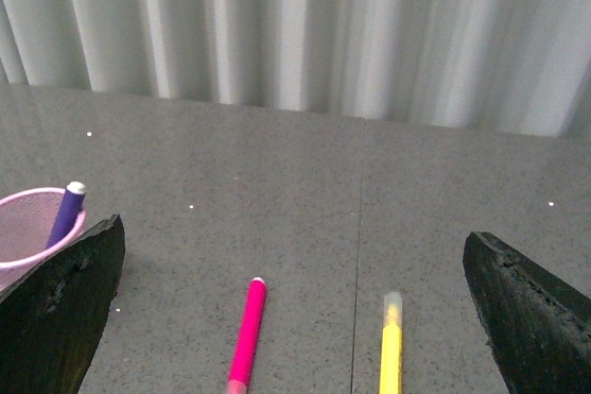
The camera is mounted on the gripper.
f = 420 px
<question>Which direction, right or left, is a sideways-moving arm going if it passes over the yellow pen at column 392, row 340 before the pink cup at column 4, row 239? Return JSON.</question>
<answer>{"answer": "left"}</answer>
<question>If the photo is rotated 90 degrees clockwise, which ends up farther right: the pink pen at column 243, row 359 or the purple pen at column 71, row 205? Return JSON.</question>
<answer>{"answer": "the purple pen"}</answer>
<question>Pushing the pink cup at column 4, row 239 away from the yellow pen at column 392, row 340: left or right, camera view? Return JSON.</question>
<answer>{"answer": "left"}</answer>
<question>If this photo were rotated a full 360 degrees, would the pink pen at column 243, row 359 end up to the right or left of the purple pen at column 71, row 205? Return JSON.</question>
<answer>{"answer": "right"}</answer>
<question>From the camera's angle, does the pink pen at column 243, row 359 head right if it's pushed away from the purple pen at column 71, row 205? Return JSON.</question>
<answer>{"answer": "yes"}</answer>
